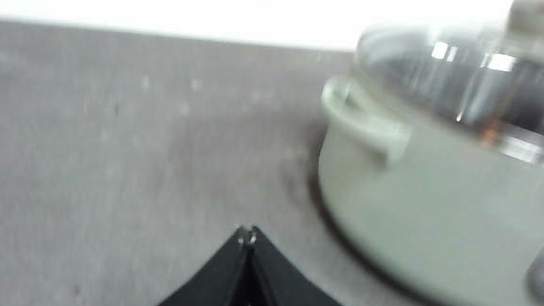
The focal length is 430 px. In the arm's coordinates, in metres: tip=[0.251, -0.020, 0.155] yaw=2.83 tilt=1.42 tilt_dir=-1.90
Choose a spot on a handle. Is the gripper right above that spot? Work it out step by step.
Handle: at (366, 117)
Going straight down, the gripper lands: below the image
Error right in the image ≈ 0.085 m
Error up in the image ≈ 0.166 m
Image right, in the arm's axes = (cos(yaw), sin(yaw)) = (cos(2.83), sin(2.83)) = (-0.952, 0.307)
Image up, in the arm's axes = (-sin(yaw), cos(yaw)) = (-0.307, -0.952)
Move = error right × image right + error up × image up = 0.085 × (-0.952, 0.307) + 0.166 × (-0.307, -0.952) = (-0.132, -0.132) m
New position = tip + move = (0.251, -0.020) + (-0.132, -0.132) = (0.119, -0.152) m
Distance to move = √((-0.132)² + (-0.132)²) = 0.187 m
Lined up (within 0.02 m)? 0.187 ≥ 0.02, so no
